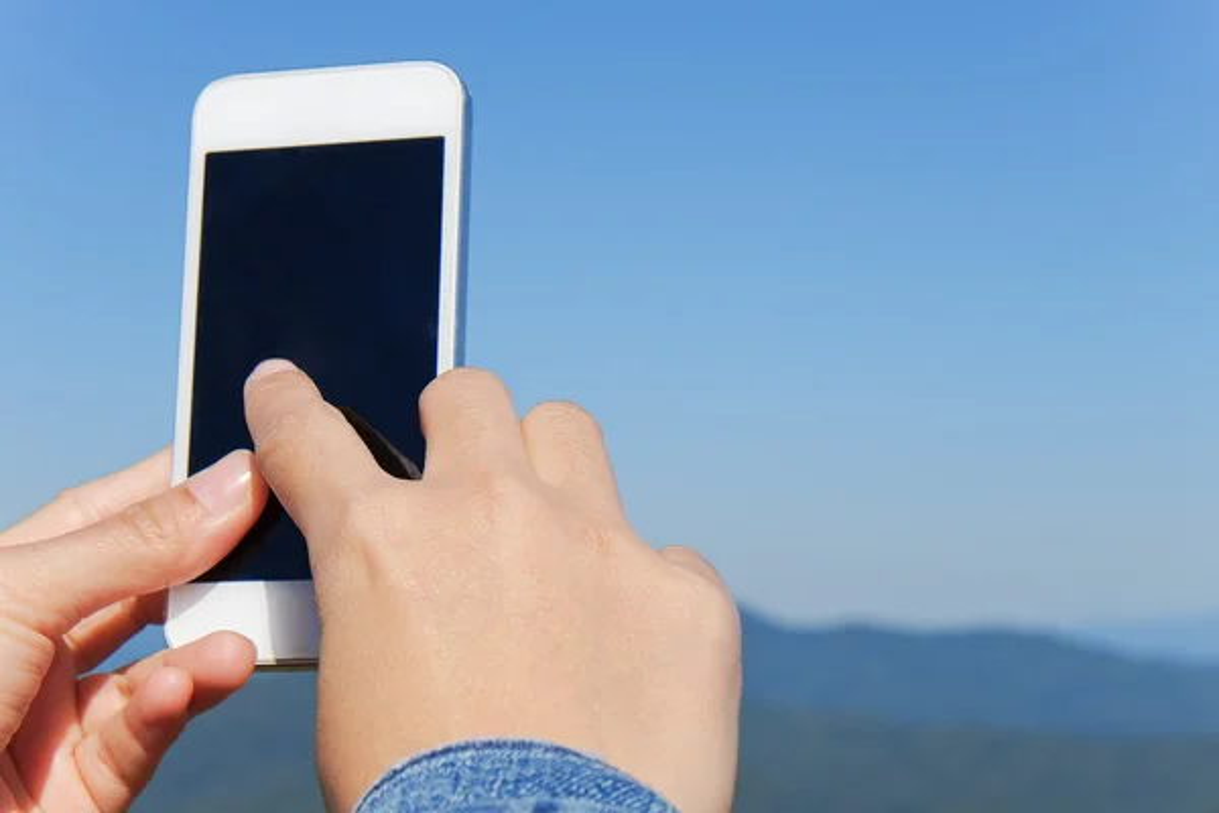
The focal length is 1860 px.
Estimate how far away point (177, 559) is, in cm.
33.8
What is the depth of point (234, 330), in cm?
38.0
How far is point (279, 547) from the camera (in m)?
0.36
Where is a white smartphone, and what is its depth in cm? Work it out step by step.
Pixel: (315, 295)
Edges: (259, 665), (364, 68)
Span in the image = √((364 - 259)² + (665 - 68)²) = 606 px
Physical span ≈ 12.4 cm
Distance = focal length × physical span / span in the image = 1860 × 12.4 / 606 = 38.1 cm
